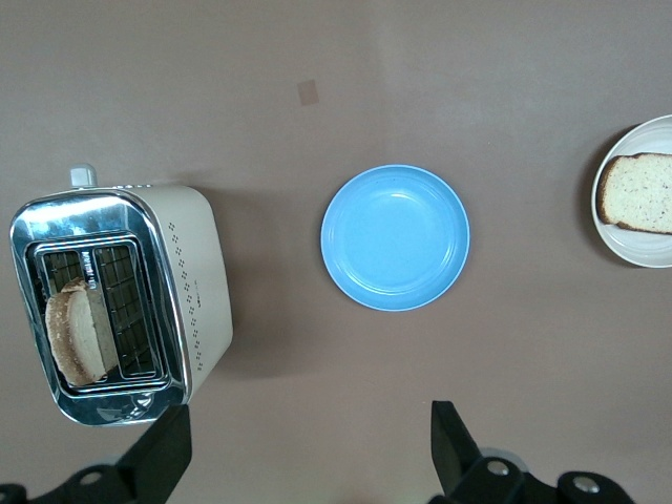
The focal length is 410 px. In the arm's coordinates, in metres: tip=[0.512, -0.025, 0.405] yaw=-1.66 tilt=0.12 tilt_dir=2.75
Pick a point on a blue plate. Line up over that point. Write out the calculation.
Blue plate: pixel (395, 225)
Where the gripper would land: (342, 241)
Gap right in the picture ≈ 0.072 m
Gap up in the picture ≈ 0.021 m
Picture right, in the arm's axes = (cos(yaw), sin(yaw)) = (cos(-1.66), sin(-1.66)) = (-0.089, -0.996)
Picture up, in the arm's axes = (-sin(yaw), cos(yaw)) = (0.996, -0.089)
Move = gap right · picture right + gap up · picture up = 0.072 · (-0.089, -0.996) + 0.021 · (0.996, -0.089) = (0.015, -0.074) m
Target = tip + move = (0.512, -0.025) + (0.015, -0.074) = (0.527, -0.099) m
Distance to move = √(0.015² + (-0.074)²) = 0.076 m
Already lined up (within 0.02 m)? 0.076 ≥ 0.02, so no
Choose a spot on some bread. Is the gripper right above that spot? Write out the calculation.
Bread: pixel (78, 320)
Where the gripper would land: (342, 241)
Gap right in the picture ≈ -0.245 m
Gap up in the picture ≈ -0.039 m
Picture right, in the arm's axes = (cos(yaw), sin(yaw)) = (cos(-1.66), sin(-1.66)) = (-0.089, -0.996)
Picture up, in the arm's axes = (-sin(yaw), cos(yaw)) = (0.996, -0.089)
Move = gap right · picture right + gap up · picture up = -0.245 · (-0.089, -0.996) + (-0.039) · (0.996, -0.089) = (-0.017, 0.247) m
Target = tip + move = (0.512, -0.025) + (-0.017, 0.247) = (0.495, 0.222) m
Distance to move = √((-0.017)² + 0.247²) = 0.248 m
Lined up (within 0.02 m)? 0.248 ≥ 0.02, so no
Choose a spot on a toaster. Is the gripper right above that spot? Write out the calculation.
Toaster: pixel (141, 244)
Where the gripper would land: (342, 241)
Gap right in the picture ≈ -0.189 m
Gap up in the picture ≈ 0.029 m
Picture right, in the arm's axes = (cos(yaw), sin(yaw)) = (cos(-1.66), sin(-1.66)) = (-0.089, -0.996)
Picture up, in the arm's axes = (-sin(yaw), cos(yaw)) = (0.996, -0.089)
Move = gap right · picture right + gap up · picture up = -0.189 · (-0.089, -0.996) + 0.029 · (0.996, -0.089) = (0.046, 0.186) m
Target = tip + move = (0.512, -0.025) + (0.046, 0.186) = (0.558, 0.161) m
Distance to move = √(0.046² + 0.186²) = 0.192 m
Lined up (within 0.02 m)? 0.192 ≥ 0.02, so no
